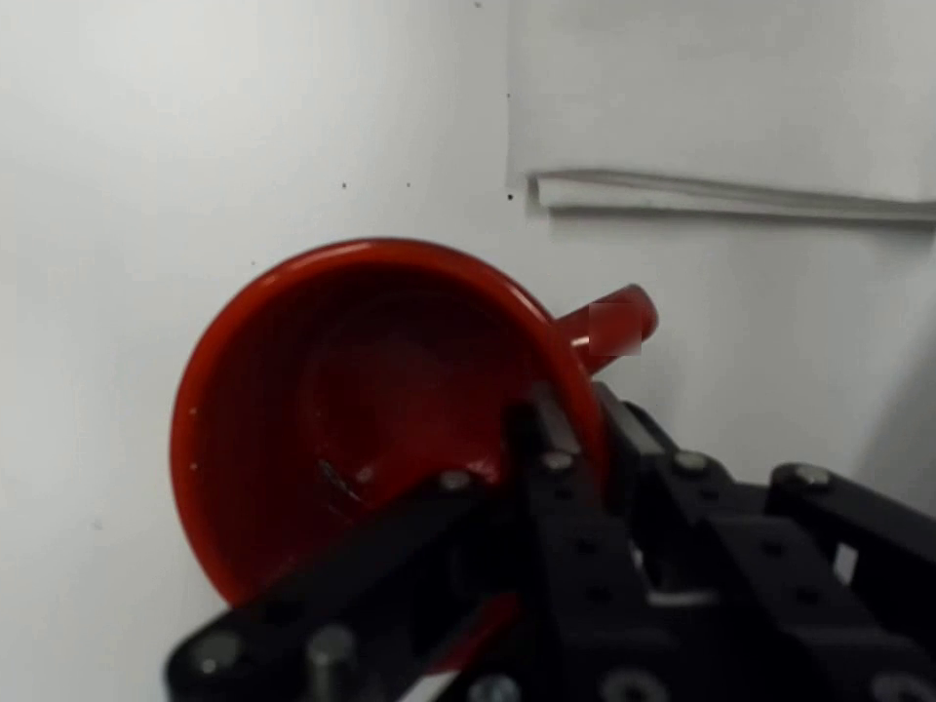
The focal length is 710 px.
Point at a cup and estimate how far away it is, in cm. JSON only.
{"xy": [370, 352], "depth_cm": 20.8}
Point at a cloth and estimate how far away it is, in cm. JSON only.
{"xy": [825, 108], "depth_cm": 22.0}
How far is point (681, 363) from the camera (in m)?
0.240
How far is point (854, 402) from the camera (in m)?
0.238
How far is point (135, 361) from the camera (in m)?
0.248
